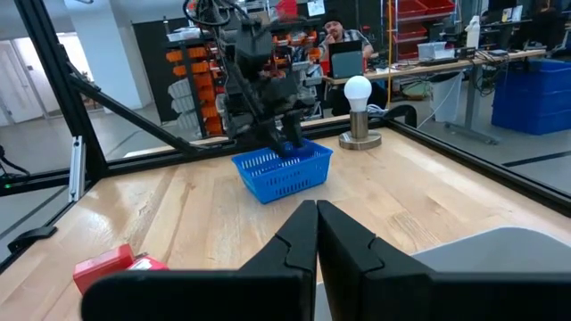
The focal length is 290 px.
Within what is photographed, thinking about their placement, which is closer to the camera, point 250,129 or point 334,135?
point 250,129

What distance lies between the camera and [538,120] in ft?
7.877

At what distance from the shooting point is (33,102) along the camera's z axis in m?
4.138

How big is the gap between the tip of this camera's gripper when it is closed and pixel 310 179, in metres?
0.385

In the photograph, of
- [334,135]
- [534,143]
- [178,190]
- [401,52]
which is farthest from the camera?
[401,52]

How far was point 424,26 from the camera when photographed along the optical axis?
11.490ft

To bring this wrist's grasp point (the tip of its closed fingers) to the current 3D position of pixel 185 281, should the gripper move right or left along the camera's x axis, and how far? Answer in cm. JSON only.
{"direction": "left", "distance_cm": 2.3}

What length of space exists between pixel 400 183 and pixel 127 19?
4972 millimetres

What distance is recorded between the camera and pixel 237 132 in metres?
0.493

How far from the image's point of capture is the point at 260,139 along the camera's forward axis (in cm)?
52.0

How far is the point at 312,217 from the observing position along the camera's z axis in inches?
3.44

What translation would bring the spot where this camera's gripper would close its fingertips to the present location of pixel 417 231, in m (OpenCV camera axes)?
(0.154, 0.069, 0.254)

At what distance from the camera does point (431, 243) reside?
0.341 m

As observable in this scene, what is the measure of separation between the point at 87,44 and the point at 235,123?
16.319ft

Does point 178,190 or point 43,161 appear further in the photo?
point 43,161

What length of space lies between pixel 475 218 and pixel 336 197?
18.9 cm

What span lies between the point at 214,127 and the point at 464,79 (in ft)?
7.996

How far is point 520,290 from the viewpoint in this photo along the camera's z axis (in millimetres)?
35

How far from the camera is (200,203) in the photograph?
1.654 ft

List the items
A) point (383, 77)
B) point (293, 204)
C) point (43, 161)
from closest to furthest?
point (293, 204) → point (383, 77) → point (43, 161)

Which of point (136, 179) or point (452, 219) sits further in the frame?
point (136, 179)

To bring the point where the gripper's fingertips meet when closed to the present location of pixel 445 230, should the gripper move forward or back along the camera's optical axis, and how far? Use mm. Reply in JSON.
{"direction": "forward", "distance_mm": 250}

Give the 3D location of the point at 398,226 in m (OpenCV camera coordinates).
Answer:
(0.146, 0.084, 0.378)

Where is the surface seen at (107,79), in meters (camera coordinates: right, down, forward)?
(-2.699, -1.236, 4.329)

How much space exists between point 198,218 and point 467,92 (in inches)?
113.89

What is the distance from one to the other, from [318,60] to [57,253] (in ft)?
6.778

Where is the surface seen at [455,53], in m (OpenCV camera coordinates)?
(1.391, -0.899, 2.374)
